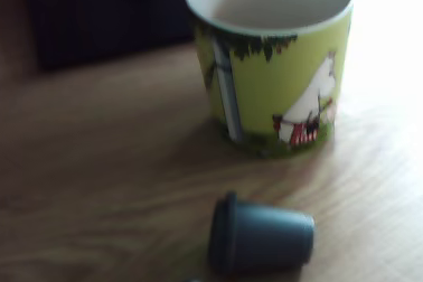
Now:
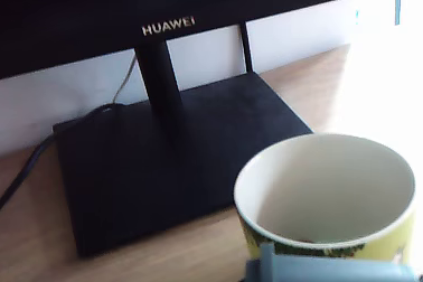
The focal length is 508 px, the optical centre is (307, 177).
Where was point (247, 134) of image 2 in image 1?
out of view
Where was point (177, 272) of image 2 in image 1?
[134, 88]
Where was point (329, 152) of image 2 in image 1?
out of view
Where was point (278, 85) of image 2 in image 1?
out of view
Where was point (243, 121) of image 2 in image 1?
out of view
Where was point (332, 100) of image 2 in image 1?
out of view
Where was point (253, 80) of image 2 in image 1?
out of view
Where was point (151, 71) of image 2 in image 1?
out of view
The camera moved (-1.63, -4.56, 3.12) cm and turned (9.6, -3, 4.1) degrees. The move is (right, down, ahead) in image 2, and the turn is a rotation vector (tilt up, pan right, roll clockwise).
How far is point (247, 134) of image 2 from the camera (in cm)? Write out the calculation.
In image 1: out of view, so can't triangulate
Depth ≈ 38.4 cm
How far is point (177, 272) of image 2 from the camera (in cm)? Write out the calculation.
In image 1: (134, 88)
Lens distortion: small
With the camera's turn undone = (134, 88) rotated by (-9.6, 3, -4.1) degrees = (163, 186)
Shift in y = 186 − 272 = -86 px
Pixels from centre = 186 − 177 = 9 px
Depth = (focal length × move down − pixels from centre × move ahead) ÷ shift = (508 × (-4.56) − 9 × 3.12) ÷ (-86) = (-2316.48 − 28.08) ÷ (-86) = -2344.56 ÷ (-86) = 27.3 cm
